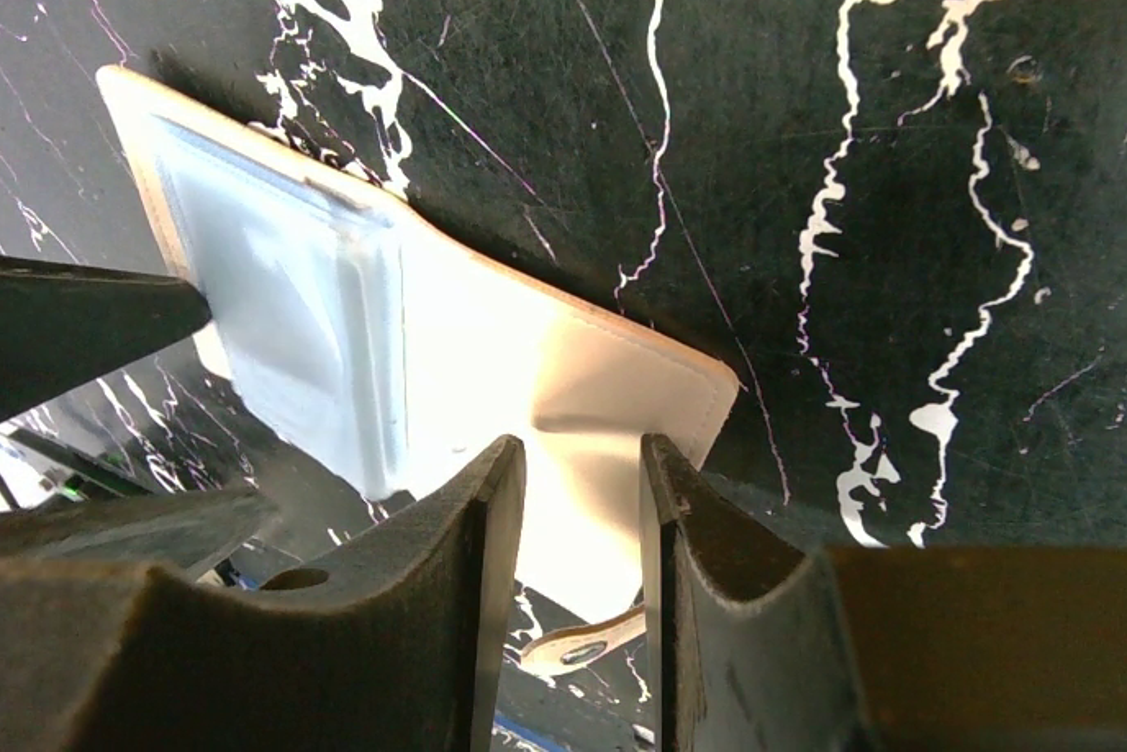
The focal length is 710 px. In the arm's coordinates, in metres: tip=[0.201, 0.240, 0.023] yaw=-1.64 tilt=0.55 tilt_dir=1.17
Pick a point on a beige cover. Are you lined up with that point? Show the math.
Beige cover: pixel (538, 367)
Going straight down, the gripper lands at: (591, 431)
Error right in the image: about -0.012 m
Error up in the image: about 0.013 m
Image right, in the arm's axes = (cos(yaw), sin(yaw)) = (cos(-1.64), sin(-1.64)) = (-0.069, -0.998)
Image up, in the arm's axes = (-sin(yaw), cos(yaw)) = (0.998, -0.069)
Move = error right * image right + error up * image up = -0.012 * (-0.069, -0.998) + 0.013 * (0.998, -0.069) = (0.014, 0.011) m
Target = tip + move = (0.201, 0.240) + (0.014, 0.011) = (0.215, 0.251) m
Length of the move = sqrt(0.014^2 + 0.011^2) = 0.018 m
Lined up (within 0.02 m)? 0.018 < 0.02, so yes
